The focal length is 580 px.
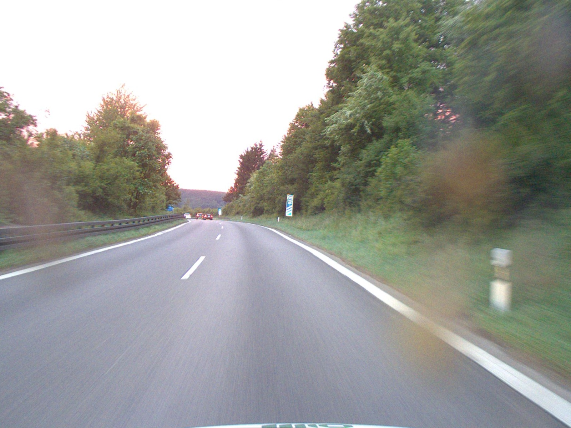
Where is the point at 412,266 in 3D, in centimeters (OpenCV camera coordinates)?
(278, 110, 1273)

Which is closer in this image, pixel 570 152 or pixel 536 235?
pixel 536 235

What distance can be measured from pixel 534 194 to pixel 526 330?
31.7 ft

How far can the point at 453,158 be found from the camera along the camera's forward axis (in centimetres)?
1916

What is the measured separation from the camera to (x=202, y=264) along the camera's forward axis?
16.2 meters

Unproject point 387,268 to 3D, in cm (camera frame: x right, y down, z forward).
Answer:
(234, 119, 1333)

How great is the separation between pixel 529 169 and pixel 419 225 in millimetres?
7588

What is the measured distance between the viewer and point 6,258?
14637 millimetres

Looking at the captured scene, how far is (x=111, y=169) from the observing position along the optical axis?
42.8 metres

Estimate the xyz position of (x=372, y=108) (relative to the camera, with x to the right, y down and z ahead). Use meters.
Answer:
(6.34, -7.34, 42.20)

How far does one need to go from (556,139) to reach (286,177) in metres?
63.4

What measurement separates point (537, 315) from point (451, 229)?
10.1 metres

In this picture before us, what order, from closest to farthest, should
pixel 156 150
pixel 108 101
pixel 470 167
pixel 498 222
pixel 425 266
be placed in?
pixel 425 266 < pixel 498 222 < pixel 470 167 < pixel 156 150 < pixel 108 101

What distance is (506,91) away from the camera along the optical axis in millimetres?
17245

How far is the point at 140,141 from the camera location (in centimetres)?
5400

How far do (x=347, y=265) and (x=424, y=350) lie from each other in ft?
32.1

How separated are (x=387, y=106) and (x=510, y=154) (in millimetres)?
24477

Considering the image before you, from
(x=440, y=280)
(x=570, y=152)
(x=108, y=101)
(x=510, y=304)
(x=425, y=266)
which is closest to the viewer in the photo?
(x=510, y=304)

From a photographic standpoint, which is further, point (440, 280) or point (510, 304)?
point (440, 280)

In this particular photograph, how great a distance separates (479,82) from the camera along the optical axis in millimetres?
19970

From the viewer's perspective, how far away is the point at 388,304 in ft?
31.5

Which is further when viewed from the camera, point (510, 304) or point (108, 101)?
point (108, 101)

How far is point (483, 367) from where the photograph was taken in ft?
18.9
